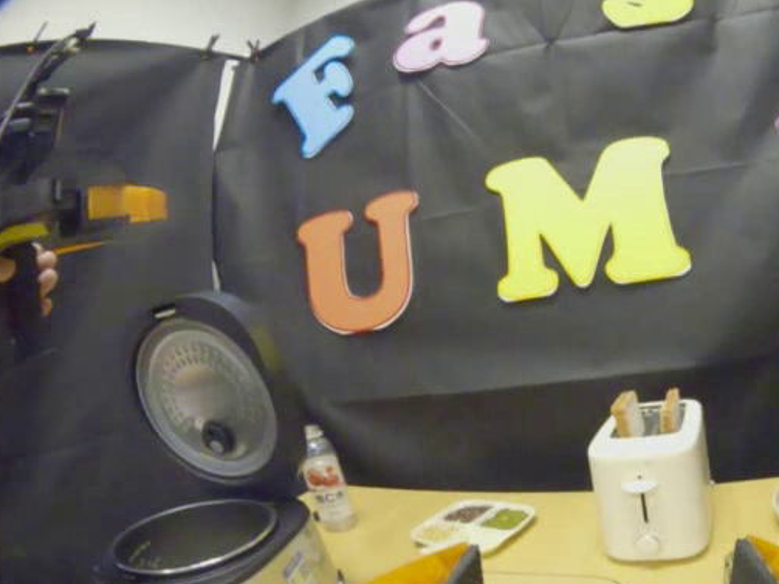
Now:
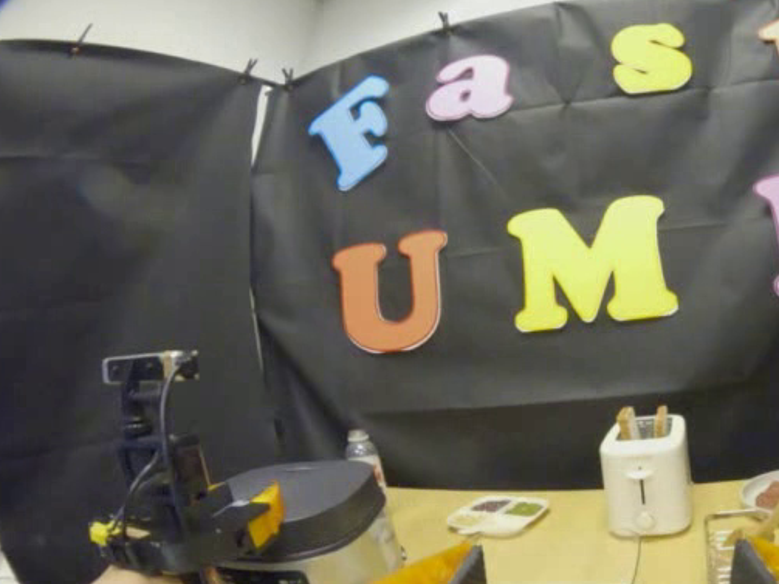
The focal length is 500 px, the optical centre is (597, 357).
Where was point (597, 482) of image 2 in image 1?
[590, 489]
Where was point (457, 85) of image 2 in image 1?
[427, 35]
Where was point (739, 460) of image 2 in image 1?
[769, 453]
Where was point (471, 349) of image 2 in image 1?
[449, 324]
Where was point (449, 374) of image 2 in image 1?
[425, 354]
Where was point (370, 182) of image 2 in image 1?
[336, 145]
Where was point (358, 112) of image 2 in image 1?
[322, 74]
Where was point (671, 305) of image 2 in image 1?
[682, 264]
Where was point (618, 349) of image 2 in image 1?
[621, 318]
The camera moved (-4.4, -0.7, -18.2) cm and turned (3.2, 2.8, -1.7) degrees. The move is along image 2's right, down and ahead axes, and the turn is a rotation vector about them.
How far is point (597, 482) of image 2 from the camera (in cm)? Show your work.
In image 1: (590, 489)
Lens distortion: too large to triangulate
Estimated depth ≈ 105.9 cm
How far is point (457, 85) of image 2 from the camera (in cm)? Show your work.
In image 1: (427, 35)
Lens distortion: too large to triangulate
Estimated depth ≈ 106.7 cm
